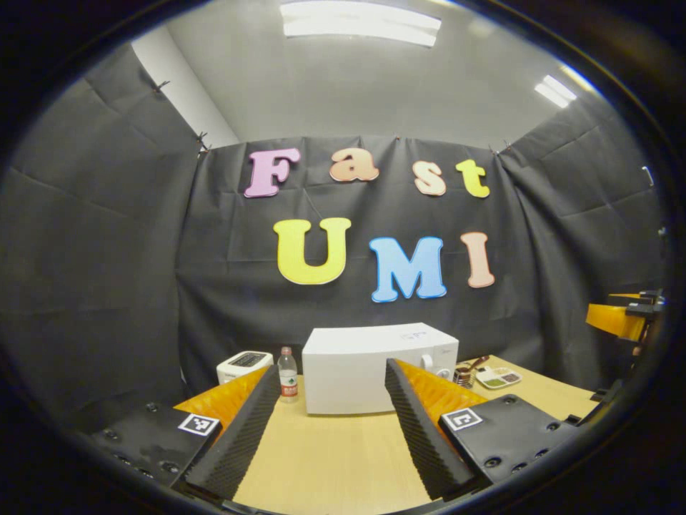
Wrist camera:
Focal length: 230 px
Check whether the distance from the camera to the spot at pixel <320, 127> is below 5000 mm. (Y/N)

Y

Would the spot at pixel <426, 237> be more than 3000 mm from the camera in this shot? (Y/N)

N

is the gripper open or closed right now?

it's open

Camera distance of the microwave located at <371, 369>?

It's 538 mm away.

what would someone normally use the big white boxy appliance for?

it's a microwave, normally used for heating up food.

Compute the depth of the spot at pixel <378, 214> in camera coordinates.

Around 1091 mm.

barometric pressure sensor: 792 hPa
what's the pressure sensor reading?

792 hPa

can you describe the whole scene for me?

a two-fingered gripper with black and orange fingers is reaching over a pale wooden table, with a white appliance in the middle and a bottle and a few smaller items beside it. black cloth hangs around the back and sides, with big colourful letters spelling "fast umi" on it. there are bright lights on the ceiling above.

